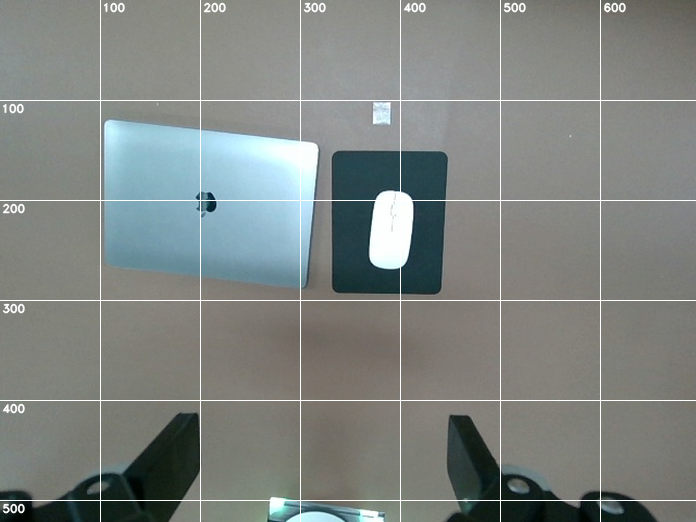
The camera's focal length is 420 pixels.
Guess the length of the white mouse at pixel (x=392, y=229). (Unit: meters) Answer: 0.116 m.
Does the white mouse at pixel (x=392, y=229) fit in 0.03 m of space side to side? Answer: No.
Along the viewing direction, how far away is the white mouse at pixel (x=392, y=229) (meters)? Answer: 0.615 m.
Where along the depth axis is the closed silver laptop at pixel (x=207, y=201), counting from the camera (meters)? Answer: 0.603 m.
